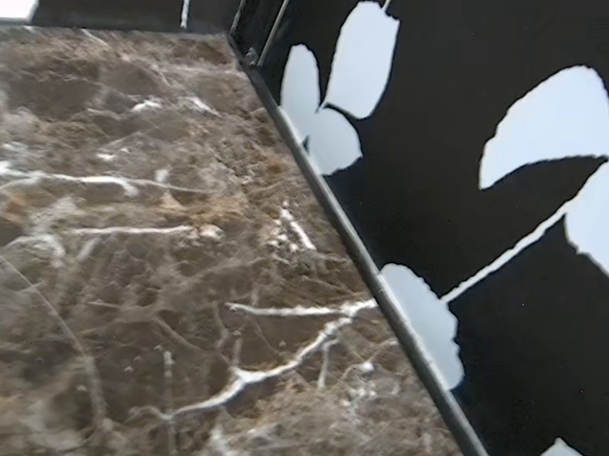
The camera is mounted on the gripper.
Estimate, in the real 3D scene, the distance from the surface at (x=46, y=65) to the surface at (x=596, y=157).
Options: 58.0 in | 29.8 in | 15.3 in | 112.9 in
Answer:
15.3 in
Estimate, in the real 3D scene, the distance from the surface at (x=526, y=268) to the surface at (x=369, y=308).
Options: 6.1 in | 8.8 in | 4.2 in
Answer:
4.2 in
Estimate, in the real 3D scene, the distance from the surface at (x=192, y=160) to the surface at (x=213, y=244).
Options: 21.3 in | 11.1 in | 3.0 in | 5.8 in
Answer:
3.0 in
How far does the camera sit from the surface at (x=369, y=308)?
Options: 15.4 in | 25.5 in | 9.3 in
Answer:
15.4 in
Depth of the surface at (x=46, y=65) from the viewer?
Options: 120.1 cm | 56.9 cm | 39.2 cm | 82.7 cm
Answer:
39.2 cm
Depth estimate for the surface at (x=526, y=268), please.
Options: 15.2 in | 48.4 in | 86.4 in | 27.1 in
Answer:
15.2 in
